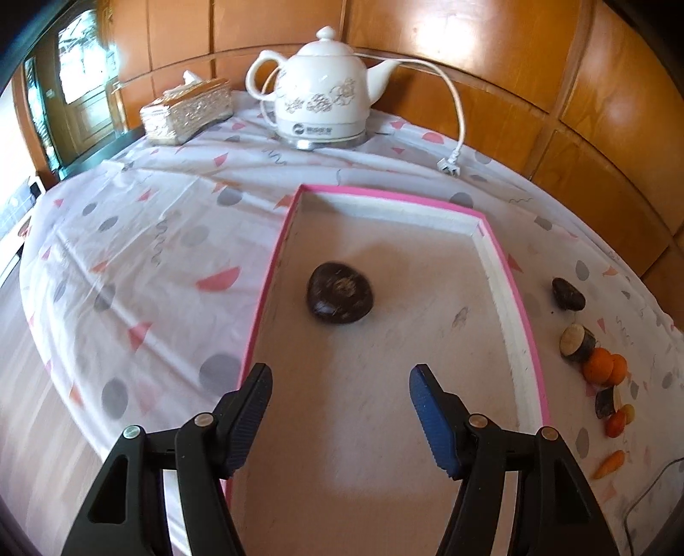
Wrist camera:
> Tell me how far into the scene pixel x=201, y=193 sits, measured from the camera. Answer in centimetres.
Around 25.9 centimetres
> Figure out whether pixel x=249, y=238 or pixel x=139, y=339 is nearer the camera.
Pixel x=139, y=339
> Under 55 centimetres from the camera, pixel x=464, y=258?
Yep
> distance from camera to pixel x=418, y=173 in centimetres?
Around 27.8 centimetres
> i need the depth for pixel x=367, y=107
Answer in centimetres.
Around 31.8 centimetres
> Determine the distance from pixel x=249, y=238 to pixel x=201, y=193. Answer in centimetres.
Around 11.0 centimetres
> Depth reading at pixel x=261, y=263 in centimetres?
Around 21.0 centimetres
